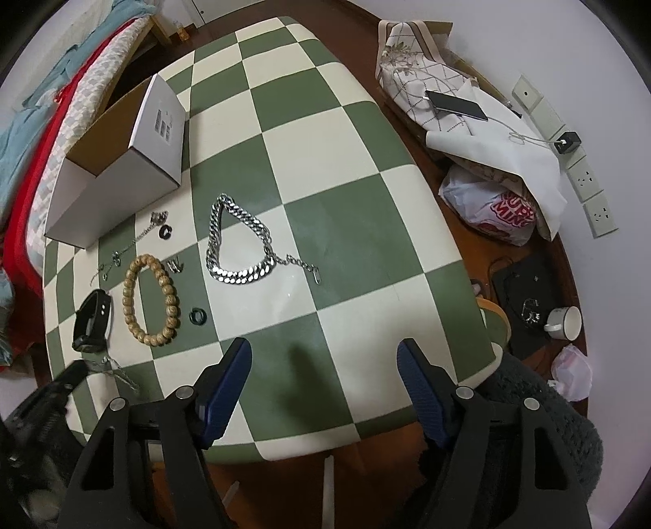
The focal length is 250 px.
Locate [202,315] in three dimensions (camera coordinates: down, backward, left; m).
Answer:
(0.029, -0.174, 0.092)

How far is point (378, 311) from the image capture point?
0.160m

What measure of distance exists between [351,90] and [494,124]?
0.484 m

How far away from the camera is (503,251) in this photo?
0.566m

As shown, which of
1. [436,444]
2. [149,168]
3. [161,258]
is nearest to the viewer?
[436,444]

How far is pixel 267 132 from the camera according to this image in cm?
19.4

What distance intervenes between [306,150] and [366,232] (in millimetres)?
85

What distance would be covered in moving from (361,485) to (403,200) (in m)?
0.724

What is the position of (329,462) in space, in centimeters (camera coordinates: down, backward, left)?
(45.9, -49.7, -1.4)

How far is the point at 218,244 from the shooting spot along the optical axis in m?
0.182

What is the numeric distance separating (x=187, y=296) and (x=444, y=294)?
0.191 metres

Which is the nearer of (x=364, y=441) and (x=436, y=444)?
(x=436, y=444)

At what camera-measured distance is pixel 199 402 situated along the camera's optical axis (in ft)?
0.217

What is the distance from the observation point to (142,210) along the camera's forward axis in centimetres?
20.1

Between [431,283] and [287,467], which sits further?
[287,467]

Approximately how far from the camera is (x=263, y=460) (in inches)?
6.04

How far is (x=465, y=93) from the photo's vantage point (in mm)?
450

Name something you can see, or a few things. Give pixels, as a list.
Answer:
- heavy silver link chain [240, 248]
